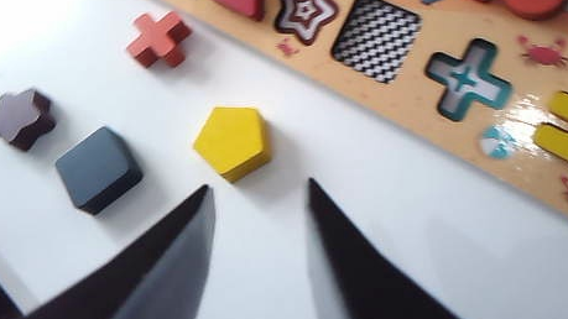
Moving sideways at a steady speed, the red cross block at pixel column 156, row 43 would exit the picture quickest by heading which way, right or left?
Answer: Left.
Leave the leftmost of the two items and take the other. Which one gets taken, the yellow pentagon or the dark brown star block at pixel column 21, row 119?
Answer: The yellow pentagon.
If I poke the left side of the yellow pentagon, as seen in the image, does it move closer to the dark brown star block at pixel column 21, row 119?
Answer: No.
